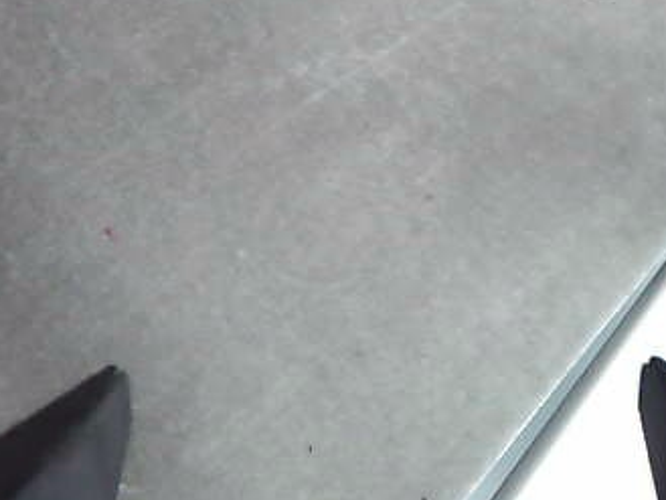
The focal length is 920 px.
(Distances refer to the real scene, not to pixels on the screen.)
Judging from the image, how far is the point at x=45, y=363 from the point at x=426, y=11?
roughly 221 mm
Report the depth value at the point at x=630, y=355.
roughly 373 mm
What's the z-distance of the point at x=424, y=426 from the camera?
roughly 327 mm
